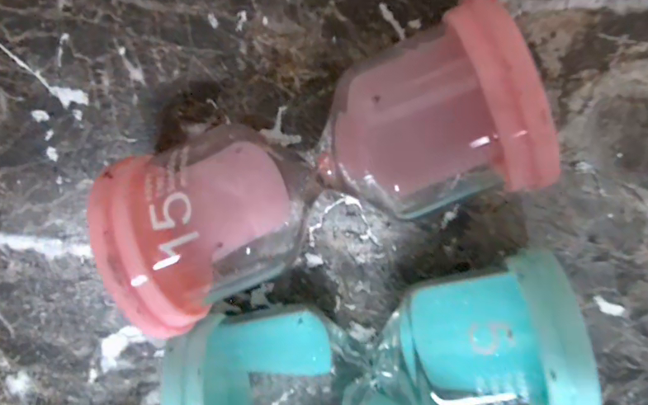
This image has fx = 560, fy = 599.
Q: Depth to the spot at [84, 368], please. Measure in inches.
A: about 7.1 inches
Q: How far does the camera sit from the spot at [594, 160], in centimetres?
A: about 15.1 centimetres
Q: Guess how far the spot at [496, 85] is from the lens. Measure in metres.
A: about 0.105 metres
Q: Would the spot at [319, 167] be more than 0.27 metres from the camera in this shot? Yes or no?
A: no
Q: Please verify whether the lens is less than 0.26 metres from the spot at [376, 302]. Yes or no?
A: yes
